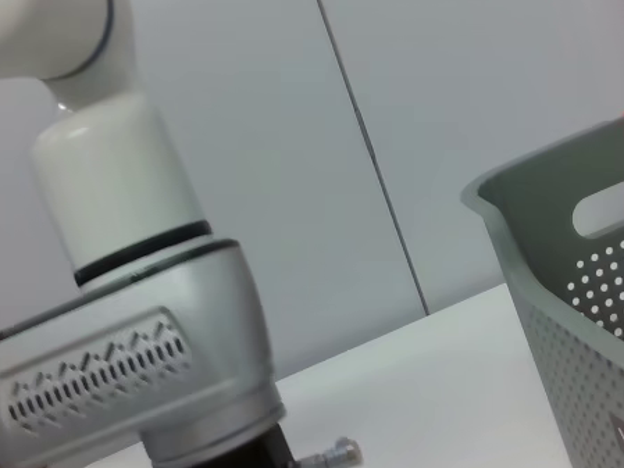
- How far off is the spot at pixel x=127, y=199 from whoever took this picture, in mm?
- 331 mm
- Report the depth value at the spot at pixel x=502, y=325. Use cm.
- 74 cm
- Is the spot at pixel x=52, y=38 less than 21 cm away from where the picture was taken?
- No
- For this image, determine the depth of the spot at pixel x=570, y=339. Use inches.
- 16 in
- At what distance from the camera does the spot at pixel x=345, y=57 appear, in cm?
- 75 cm
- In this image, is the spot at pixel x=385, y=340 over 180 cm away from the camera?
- No
